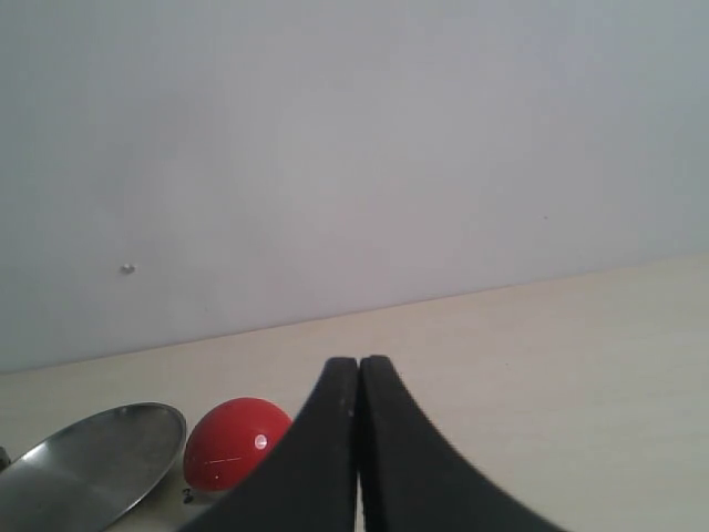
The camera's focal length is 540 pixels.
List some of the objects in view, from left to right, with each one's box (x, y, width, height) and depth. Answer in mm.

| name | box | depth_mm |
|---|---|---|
| metal bowl | [0, 403, 186, 129] | 517 |
| red ball | [183, 398, 108, 93] | 411 |

